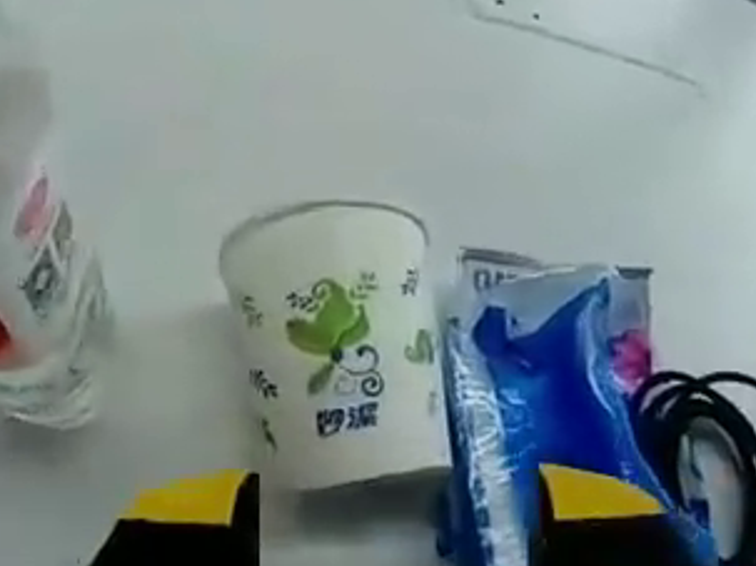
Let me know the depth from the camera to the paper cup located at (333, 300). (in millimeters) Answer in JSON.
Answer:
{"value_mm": 144}
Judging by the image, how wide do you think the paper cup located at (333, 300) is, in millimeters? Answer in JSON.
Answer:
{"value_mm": 59}
